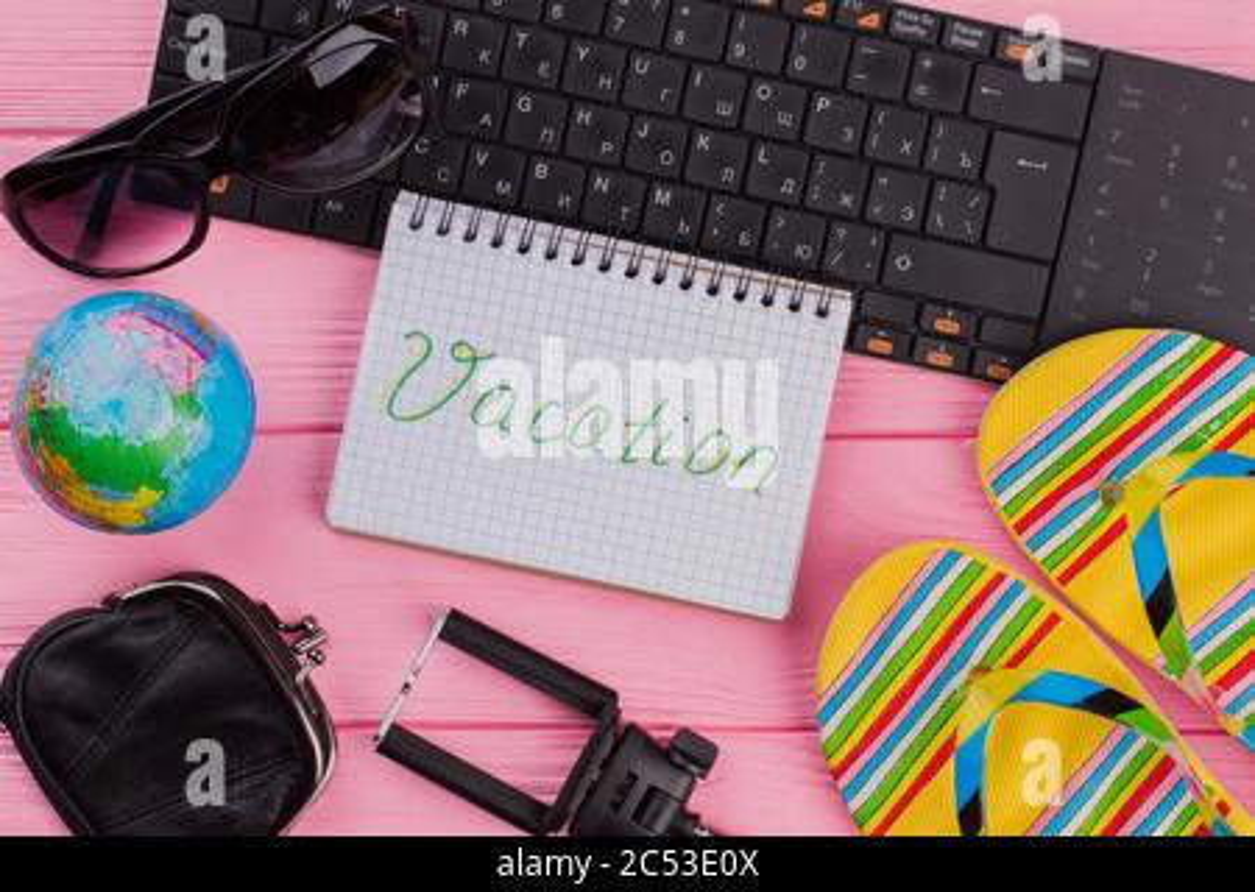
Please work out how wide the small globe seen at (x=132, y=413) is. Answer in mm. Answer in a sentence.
Edge to edge, the small globe seen at (x=132, y=413) spans 70 mm.

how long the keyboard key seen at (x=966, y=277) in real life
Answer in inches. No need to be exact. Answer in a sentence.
The length of the keyboard key seen at (x=966, y=277) is about 2 in.

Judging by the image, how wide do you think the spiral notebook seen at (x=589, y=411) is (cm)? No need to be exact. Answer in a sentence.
The spiral notebook seen at (x=589, y=411) is roughly 15 cm across.

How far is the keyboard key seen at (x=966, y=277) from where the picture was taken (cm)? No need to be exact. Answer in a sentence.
The depth of the keyboard key seen at (x=966, y=277) is 68 cm.

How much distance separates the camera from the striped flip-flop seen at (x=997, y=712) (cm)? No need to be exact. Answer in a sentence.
The camera is separated from the striped flip-flop seen at (x=997, y=712) by 69 cm.

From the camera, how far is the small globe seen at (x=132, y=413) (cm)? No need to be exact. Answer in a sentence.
The range from the camera to the small globe seen at (x=132, y=413) is 62 cm.

